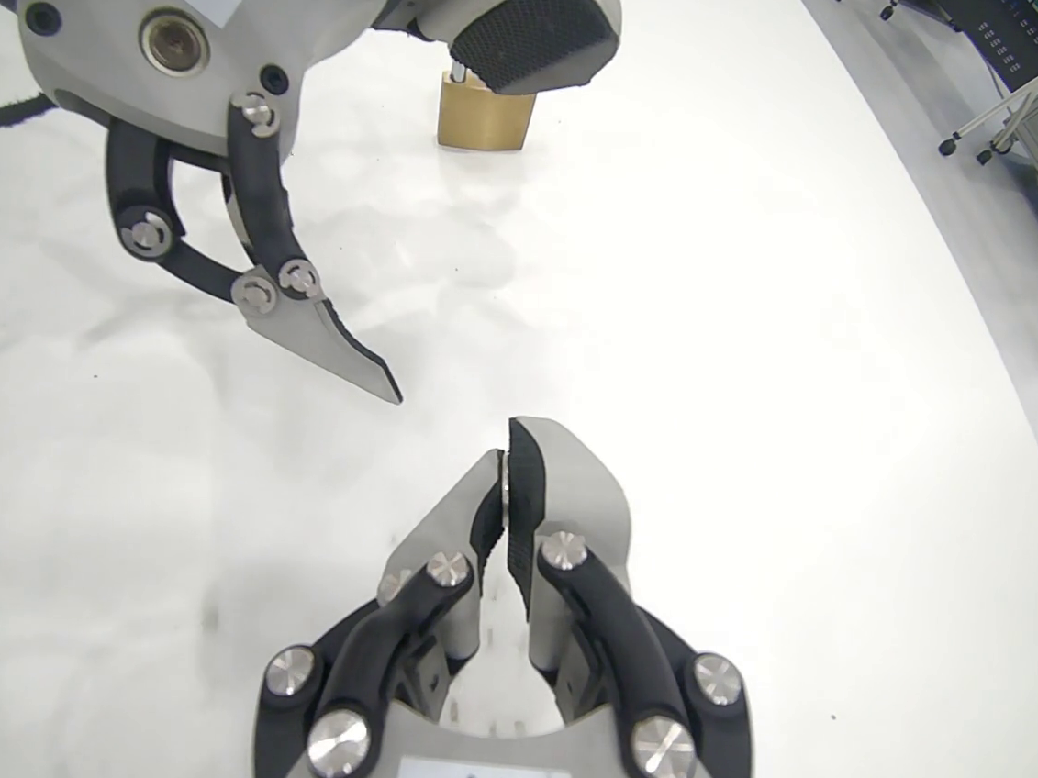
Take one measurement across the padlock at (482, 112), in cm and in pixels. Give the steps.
Real size ≈ 4.4 cm
Endpoints: (440, 102), (529, 124)
Size in the image = √((529 − 440)² + (124 − 102)²) = 92 px
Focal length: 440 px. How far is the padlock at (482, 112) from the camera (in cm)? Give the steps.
Depth = focal length × real size ÷ size in the image = 440 × 4.4 ÷ 92 = 21.0 cm
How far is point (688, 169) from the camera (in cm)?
24.7
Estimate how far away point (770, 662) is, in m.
0.174
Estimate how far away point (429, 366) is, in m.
0.182
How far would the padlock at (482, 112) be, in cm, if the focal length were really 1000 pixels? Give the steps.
Depth = focal length × real size ÷ size in the image = 1000 × 4.4 ÷ 92 = 47.8 cm
